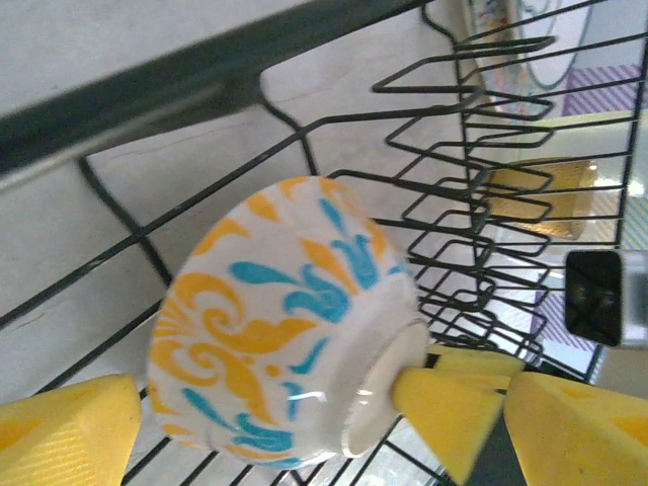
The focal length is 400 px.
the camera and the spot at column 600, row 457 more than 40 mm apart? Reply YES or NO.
YES

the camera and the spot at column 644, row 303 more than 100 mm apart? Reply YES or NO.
YES

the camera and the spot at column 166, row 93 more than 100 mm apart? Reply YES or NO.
YES

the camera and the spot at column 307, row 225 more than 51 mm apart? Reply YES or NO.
YES

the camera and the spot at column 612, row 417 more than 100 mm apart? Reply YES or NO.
NO

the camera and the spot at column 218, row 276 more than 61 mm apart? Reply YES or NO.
YES

